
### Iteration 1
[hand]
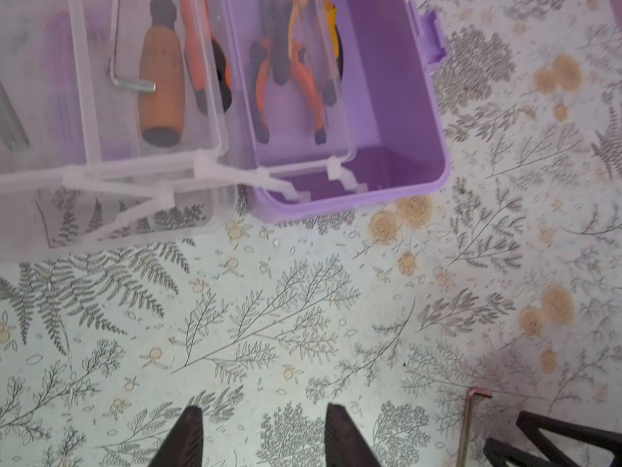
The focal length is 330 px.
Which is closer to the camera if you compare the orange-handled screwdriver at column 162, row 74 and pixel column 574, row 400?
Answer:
orange-handled screwdriver at column 162, row 74
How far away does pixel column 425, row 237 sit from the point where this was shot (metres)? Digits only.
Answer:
0.343

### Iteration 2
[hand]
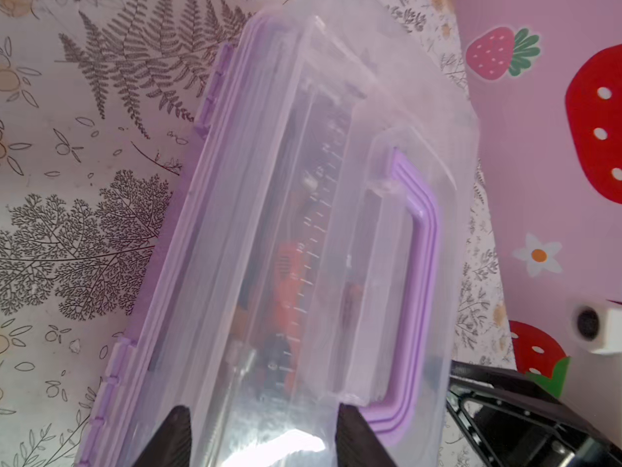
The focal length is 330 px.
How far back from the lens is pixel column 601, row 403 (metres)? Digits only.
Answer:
0.248
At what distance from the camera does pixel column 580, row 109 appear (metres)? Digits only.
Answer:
0.479
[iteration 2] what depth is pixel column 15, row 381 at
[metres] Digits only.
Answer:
0.158
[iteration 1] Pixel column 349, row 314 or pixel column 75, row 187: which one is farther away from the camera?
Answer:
pixel column 349, row 314

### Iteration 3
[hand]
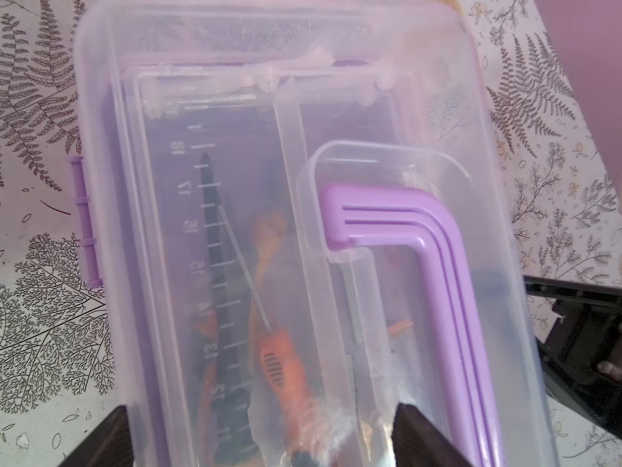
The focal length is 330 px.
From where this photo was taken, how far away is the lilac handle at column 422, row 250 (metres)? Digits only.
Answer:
0.101
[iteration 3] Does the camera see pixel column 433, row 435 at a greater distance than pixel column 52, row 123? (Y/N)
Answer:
N
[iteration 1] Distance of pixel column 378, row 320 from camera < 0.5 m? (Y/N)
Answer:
Y
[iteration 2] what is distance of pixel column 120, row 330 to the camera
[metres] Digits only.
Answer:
0.193
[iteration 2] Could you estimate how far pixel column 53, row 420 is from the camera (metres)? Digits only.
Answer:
0.169
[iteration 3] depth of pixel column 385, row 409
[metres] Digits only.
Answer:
0.151
